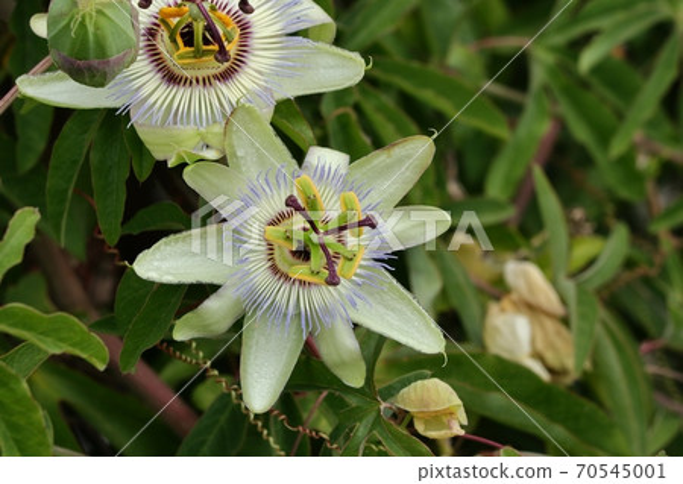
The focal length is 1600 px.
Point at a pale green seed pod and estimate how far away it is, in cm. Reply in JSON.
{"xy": [433, 408], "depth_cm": 39.4}
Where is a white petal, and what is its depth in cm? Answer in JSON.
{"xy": [66, 91], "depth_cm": 39.5}
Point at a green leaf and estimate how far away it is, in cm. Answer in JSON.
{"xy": [522, 402], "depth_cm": 45.2}
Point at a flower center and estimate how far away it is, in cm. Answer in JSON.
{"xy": [317, 237], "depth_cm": 39.0}
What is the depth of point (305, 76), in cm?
40.5
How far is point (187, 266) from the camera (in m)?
0.389
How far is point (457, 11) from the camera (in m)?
0.586
